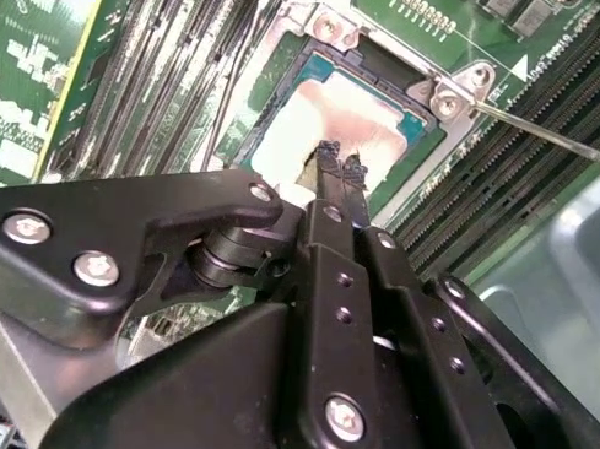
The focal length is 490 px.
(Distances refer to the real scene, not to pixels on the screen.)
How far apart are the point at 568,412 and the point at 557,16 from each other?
115 millimetres

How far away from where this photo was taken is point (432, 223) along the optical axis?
19.1cm

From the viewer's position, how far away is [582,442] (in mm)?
87

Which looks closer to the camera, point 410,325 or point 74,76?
point 410,325

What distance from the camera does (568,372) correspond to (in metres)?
0.158

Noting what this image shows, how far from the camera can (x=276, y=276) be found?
0.383 feet

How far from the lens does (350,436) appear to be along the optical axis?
0.199 feet

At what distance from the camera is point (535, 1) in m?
0.138

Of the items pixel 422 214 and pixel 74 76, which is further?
pixel 422 214

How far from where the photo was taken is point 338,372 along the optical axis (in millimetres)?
69

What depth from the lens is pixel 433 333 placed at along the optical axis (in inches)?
3.58

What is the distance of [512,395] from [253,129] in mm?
112

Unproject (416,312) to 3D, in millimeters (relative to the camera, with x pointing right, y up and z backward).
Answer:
(23, -17, -96)

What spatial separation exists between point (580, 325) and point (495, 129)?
0.071m

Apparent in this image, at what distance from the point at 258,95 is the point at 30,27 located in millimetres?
75

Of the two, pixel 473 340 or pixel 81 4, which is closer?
pixel 473 340

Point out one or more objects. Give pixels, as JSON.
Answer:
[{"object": "thin silvery wire lever", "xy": [574, 147]}]

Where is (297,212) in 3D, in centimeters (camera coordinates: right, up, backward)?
(-0.1, 0.3, -12.7)
